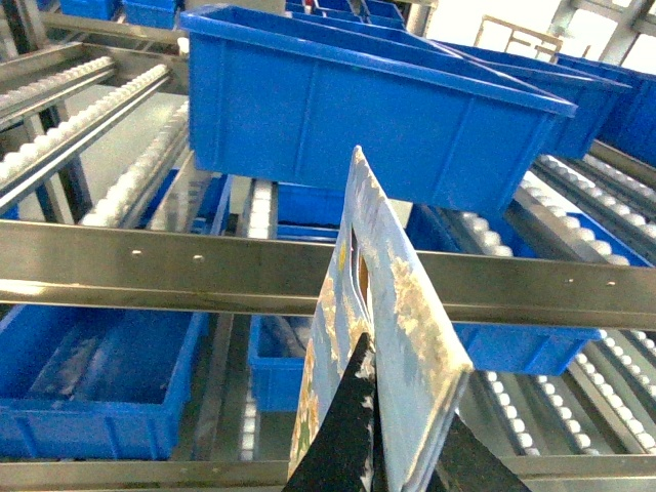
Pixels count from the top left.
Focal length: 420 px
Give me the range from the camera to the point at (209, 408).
31.7 inches.
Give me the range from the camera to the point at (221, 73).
17.3 inches.
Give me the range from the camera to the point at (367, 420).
2.8 inches.
